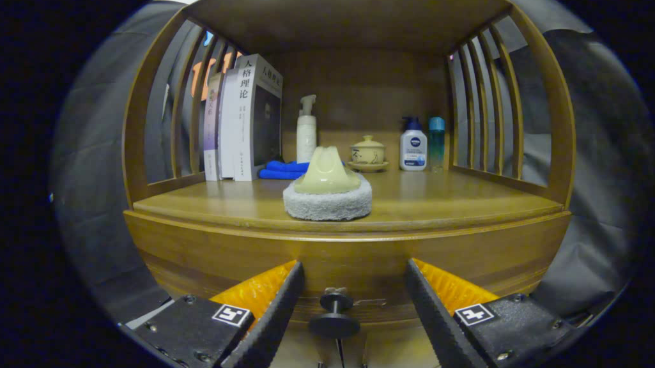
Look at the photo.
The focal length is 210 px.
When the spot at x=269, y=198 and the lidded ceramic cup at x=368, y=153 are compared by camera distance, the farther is the lidded ceramic cup at x=368, y=153.
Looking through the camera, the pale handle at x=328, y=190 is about 14.7 cm away.
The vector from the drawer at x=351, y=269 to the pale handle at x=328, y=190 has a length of 6.8 cm.
